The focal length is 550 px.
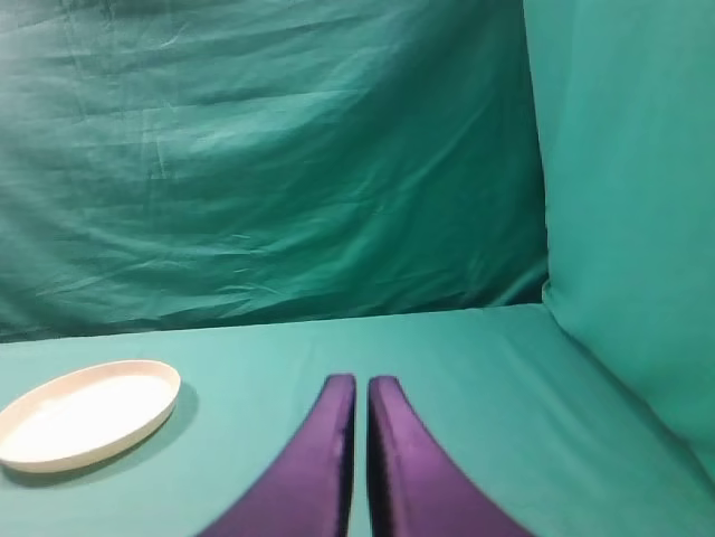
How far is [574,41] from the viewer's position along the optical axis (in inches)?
20.95

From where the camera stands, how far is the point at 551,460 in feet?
1.49

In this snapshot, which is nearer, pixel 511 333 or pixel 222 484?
pixel 222 484

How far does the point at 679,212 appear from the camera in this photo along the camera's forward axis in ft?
1.31

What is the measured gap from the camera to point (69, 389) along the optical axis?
0.64 meters

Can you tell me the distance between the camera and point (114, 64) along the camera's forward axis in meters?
0.72

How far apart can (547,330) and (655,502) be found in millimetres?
273

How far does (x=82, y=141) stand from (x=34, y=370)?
309mm

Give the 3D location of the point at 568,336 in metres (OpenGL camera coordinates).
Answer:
(0.244, -0.088, -0.639)

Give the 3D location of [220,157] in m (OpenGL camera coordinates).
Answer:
(-0.182, 0.137, -0.740)

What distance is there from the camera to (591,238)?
55.3cm

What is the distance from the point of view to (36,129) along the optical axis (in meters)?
0.75

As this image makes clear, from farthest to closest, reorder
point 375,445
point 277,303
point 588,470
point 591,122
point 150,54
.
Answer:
point 277,303
point 150,54
point 591,122
point 588,470
point 375,445

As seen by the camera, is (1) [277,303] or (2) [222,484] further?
(1) [277,303]

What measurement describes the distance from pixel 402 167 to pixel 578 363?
32.0 cm

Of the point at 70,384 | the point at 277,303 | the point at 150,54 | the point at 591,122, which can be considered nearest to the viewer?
the point at 591,122

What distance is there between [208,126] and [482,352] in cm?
45.1

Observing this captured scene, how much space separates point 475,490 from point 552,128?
24.47 inches

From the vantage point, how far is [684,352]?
0.41 meters

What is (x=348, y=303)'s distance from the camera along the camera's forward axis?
0.79m

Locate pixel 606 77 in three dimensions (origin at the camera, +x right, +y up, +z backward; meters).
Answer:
(0.214, 0.156, -0.477)

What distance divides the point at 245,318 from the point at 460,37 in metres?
0.48

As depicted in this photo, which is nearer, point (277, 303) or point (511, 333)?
point (511, 333)
